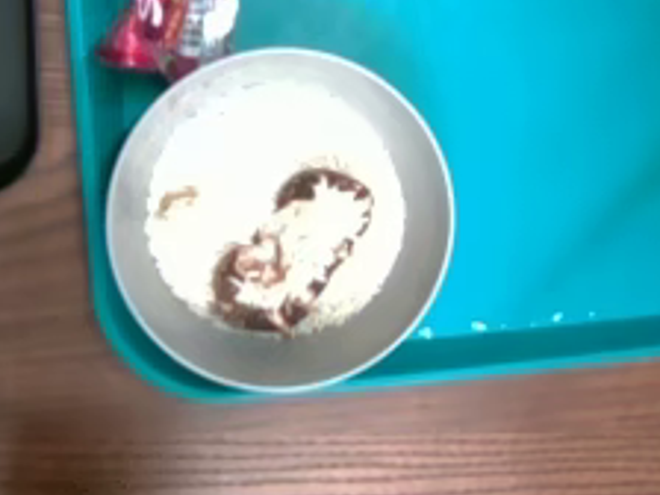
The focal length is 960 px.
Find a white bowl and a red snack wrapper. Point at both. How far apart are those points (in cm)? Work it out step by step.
White bowl: at (240, 357), depth ≈ 34.6 cm
Red snack wrapper: at (172, 30), depth ≈ 32.8 cm
Gap in the image plane ≈ 11.6 cm
Depth gap = 34.6 - 32.8 = 1.8 cm
Total distance = √(gap in the image plane² + depth gap²) = √(11.6² + 1.8²) = 11.7 cm
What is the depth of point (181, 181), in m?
0.350
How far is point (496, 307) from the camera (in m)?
0.400
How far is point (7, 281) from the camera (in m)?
0.357
